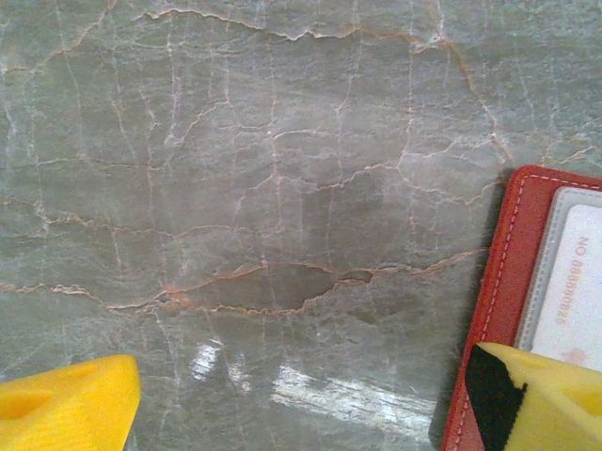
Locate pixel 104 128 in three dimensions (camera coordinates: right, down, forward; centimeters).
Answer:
(-6.9, -3.5, 13.3)

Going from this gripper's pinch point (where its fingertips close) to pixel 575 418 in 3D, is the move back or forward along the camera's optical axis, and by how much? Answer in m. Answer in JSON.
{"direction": "back", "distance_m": 0.035}

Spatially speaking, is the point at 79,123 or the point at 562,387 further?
the point at 79,123

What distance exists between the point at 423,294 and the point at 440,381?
31 mm

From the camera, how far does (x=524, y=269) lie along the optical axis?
11.4 cm

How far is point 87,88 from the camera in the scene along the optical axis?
0.434ft

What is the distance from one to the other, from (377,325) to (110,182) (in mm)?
108

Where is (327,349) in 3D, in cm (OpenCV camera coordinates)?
(1.1, 4.3, 12.9)

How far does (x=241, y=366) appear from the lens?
5.26 inches

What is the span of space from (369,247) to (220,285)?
2.12 inches

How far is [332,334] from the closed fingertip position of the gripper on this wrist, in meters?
0.037

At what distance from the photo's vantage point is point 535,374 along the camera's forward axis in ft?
0.237

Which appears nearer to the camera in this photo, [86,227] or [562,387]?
[562,387]

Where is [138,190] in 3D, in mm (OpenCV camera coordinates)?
(-57, -13, 133)

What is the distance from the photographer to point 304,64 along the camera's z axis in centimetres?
12.3

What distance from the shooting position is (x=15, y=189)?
139 mm

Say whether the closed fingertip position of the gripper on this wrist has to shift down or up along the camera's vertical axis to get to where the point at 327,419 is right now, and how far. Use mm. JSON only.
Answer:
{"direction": "down", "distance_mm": 34}

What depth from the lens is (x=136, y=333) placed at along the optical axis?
13.7 centimetres

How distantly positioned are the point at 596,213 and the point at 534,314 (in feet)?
0.114

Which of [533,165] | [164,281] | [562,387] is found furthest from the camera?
[164,281]

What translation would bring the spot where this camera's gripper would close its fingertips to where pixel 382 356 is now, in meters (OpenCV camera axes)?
(0.029, 0.010, 0.034)

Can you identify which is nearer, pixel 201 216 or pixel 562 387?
pixel 562 387

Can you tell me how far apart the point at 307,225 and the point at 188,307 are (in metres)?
0.053

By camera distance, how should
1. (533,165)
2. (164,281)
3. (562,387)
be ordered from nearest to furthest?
1. (562,387)
2. (533,165)
3. (164,281)

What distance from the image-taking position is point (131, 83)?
5.13 inches

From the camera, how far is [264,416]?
0.134 m

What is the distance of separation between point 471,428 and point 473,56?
12.2 cm
